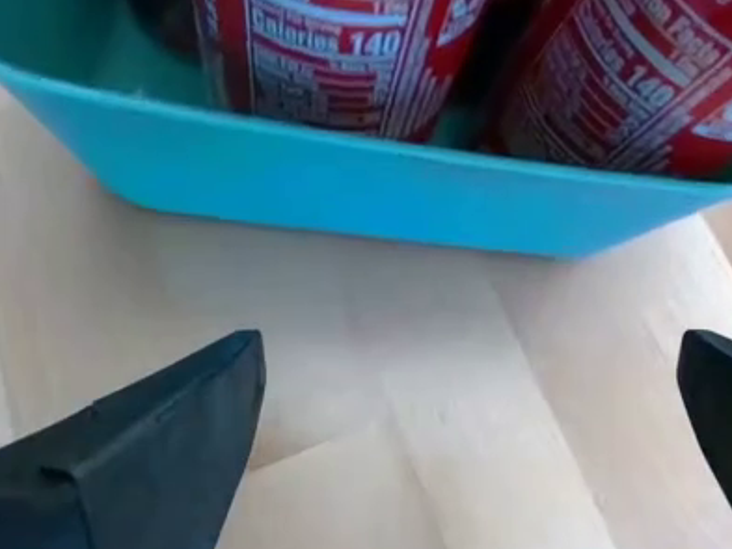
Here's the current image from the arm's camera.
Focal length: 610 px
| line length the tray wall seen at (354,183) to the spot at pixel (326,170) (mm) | 9 |
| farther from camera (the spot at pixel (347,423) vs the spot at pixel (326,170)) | spot at pixel (347,423) |
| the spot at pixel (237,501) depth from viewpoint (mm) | 170 |
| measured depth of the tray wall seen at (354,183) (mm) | 150 |
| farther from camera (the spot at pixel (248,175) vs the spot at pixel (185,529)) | spot at pixel (248,175) |
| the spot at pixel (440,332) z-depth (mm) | 193 |
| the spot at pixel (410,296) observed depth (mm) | 196 |
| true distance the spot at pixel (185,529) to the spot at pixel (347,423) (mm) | 101 |
